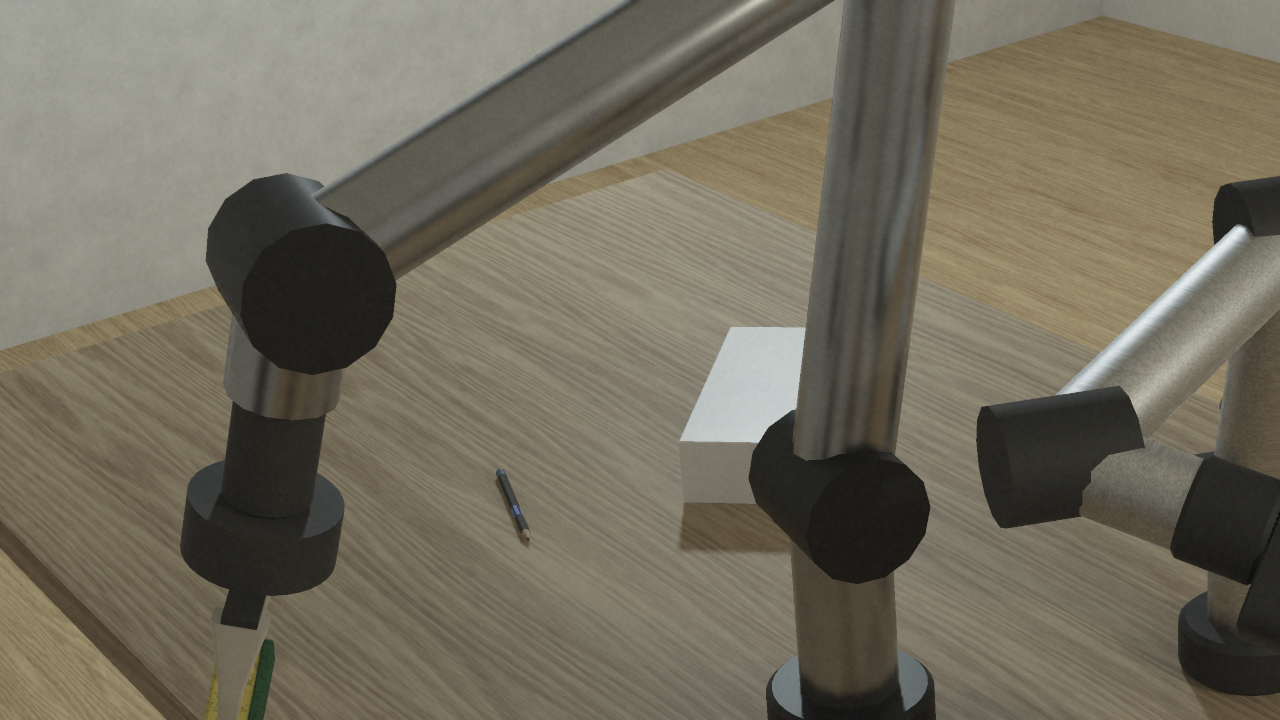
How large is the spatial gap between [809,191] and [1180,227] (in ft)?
2.523

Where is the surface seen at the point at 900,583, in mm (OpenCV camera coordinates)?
(180, 155, 1712)

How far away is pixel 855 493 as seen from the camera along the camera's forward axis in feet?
4.698

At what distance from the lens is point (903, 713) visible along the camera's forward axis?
1.498 m

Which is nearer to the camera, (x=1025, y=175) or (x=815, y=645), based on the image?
(x=815, y=645)

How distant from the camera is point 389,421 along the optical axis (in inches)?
79.87

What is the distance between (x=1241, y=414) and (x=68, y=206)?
347.4cm

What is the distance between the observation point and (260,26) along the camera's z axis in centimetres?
472.5

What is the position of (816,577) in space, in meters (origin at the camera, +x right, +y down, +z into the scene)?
(0.105, 0.130, 1.475)

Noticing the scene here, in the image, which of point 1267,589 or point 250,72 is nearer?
point 1267,589

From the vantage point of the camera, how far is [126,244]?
15.439ft

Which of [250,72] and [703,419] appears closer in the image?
[703,419]

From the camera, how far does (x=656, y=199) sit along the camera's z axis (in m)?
2.451

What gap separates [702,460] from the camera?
1831 millimetres

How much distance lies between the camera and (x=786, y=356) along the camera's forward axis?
1952 millimetres

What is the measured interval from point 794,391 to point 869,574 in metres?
0.447

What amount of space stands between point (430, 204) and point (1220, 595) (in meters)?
0.595
